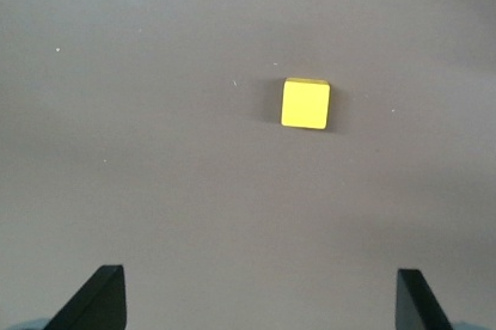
What's the minimum gripper opening that fits around the yellow cube seen at (305, 104) in m?
Just about 0.053 meters.
Depth reading at the yellow cube seen at (305, 104) in m?
It's 0.512 meters away.
